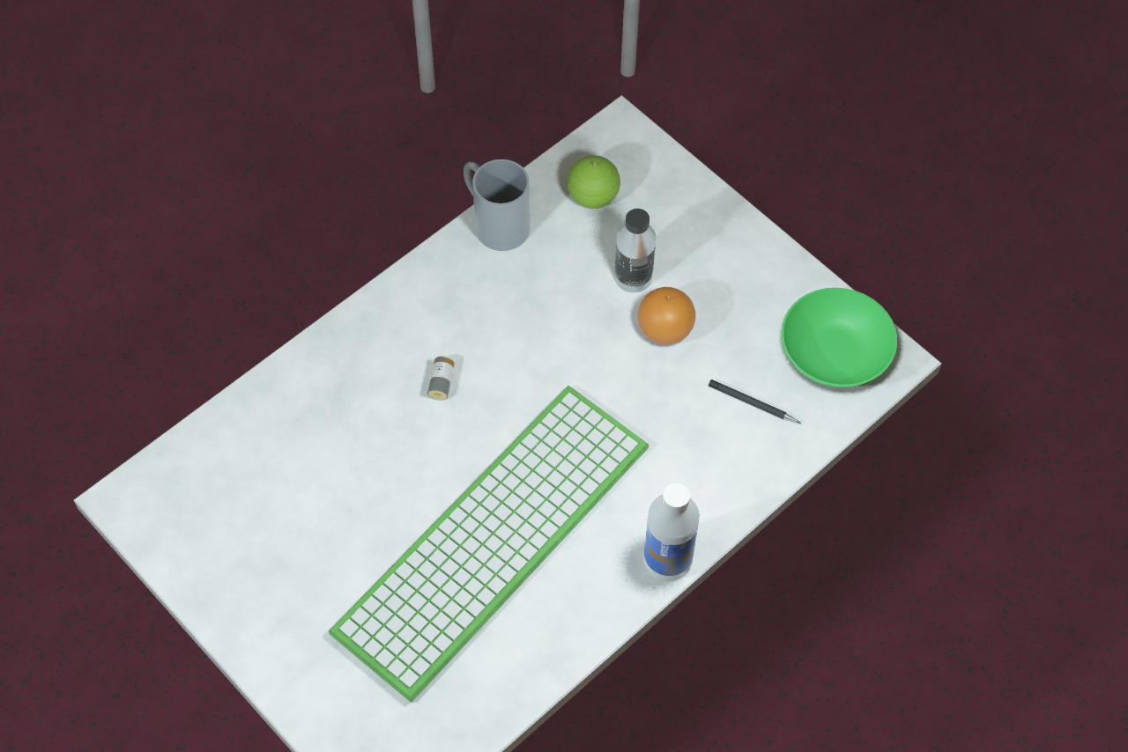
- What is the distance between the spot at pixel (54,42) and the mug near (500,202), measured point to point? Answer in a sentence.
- I get 1.44m.
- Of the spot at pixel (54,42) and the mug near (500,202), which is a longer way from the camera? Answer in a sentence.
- The spot at pixel (54,42) is the more distant one.
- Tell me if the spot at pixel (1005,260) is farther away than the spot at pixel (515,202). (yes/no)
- yes
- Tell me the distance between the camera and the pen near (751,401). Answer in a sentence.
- Its depth is about 2.29m.
